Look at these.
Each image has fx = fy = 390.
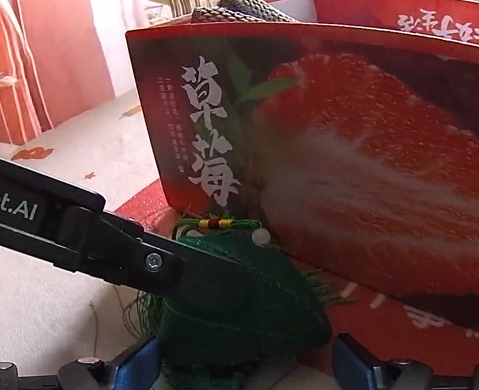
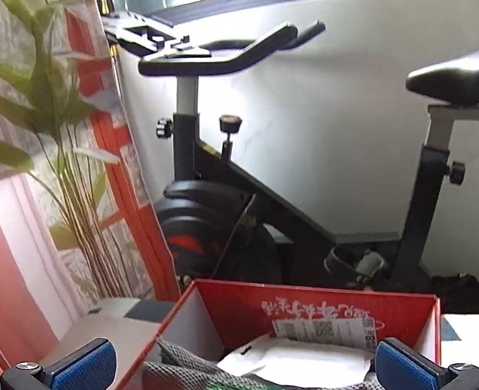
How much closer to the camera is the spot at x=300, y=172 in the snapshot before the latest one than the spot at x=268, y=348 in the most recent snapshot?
27.3 cm.
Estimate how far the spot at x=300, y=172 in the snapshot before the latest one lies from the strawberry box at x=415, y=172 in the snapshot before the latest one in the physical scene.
Around 5.8 cm.
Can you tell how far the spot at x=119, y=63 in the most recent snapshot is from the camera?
Around 124.2 cm.
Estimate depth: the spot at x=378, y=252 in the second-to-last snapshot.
Around 18.1 cm.
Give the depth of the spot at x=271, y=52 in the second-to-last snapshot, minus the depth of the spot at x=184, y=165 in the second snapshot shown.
-85.8 cm.
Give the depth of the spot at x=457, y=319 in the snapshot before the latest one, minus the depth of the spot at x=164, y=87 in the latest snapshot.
-106.9 cm.
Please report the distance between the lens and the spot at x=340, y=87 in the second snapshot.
Around 109.0 cm.
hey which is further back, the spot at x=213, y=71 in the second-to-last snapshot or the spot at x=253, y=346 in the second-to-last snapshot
The spot at x=213, y=71 in the second-to-last snapshot.
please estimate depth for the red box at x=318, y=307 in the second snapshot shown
Around 45.7 cm.
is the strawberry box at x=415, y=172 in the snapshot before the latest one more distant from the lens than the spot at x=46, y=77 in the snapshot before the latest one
No.
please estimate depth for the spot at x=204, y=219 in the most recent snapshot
Around 104.9 cm.
